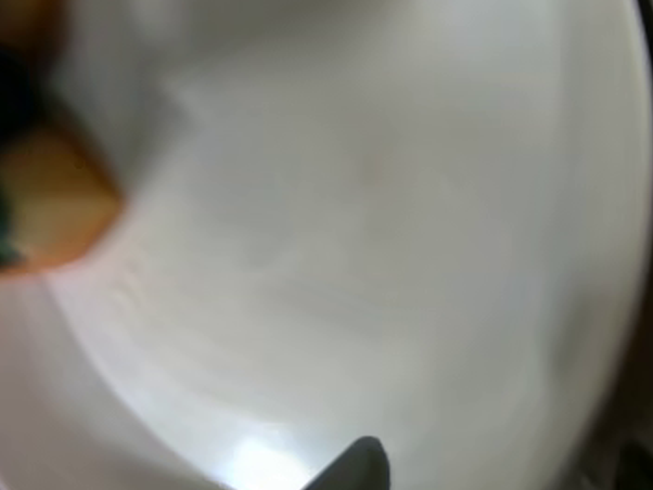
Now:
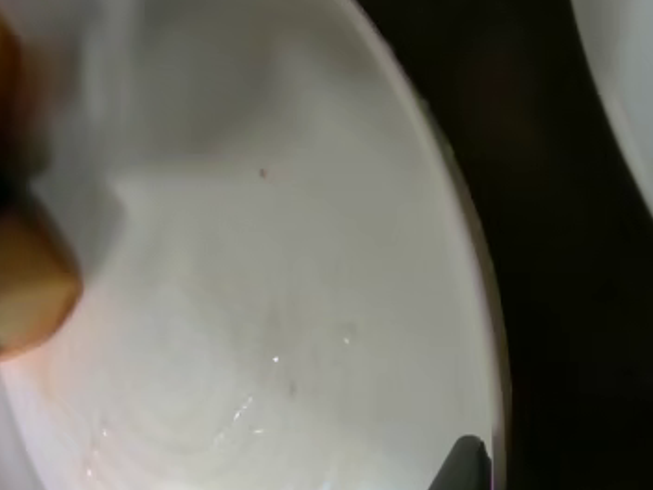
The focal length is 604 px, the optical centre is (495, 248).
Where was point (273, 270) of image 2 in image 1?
[283, 139]
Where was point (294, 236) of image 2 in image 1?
[307, 108]
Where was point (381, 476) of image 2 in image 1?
[374, 328]
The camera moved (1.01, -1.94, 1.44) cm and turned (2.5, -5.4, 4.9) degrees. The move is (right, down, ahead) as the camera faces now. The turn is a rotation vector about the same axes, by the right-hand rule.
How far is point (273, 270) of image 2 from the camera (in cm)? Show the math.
Same point in image 1: (283, 139)
Lens distortion: small
Corrected for the turn = (283, 139) rotated by (-2.5, 5.4, -4.9) degrees = (339, 184)
Parallax in y = 184 - 270 = -86 px
Pixels from centre = 184 - 248 = -64 px
Depth = (focal length · move down - pixels from centre · move ahead) / parallax = (604 · (-1.94) - (-64) · 1.44) / (-86) = (-1171.76 - (-92.16)) / (-86) = -1079.6 / (-86) = 12.6 cm
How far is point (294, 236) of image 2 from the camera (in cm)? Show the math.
Same point in image 1: (307, 108)
Lens distortion: small
Corrected for the turn = (307, 108) rotated by (-2.5, 5.4, -4.9) degrees = (359, 152)
Parallax in y = 152 - 236 = -84 px
Pixels from centre = 152 - 248 = -96 px
Depth = (focal length · move down - pixels from centre · move ahead) / parallax = (604 · (-1.94) - (-96) · 1.44) / (-84) = (-1171.76 - (-138.24)) / (-84) = -1033.52 / (-84) = 12.3 cm
